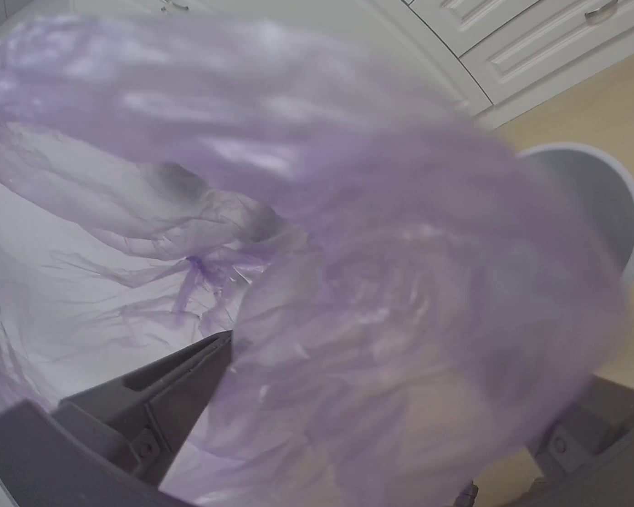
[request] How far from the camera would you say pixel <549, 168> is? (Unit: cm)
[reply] Roughly 20.1 cm.
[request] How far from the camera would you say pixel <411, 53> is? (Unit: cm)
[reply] Roughly 43.7 cm.
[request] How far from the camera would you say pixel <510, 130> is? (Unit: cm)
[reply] Roughly 48.0 cm.
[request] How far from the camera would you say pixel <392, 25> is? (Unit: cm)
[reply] Roughly 38.8 cm.
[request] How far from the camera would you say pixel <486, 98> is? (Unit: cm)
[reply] Roughly 46.2 cm.
